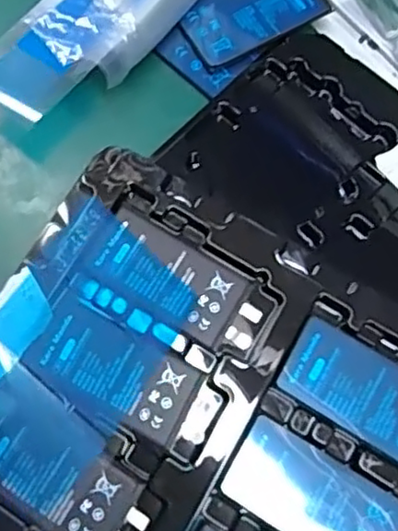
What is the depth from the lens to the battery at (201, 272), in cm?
35.4
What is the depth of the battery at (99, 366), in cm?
33.8
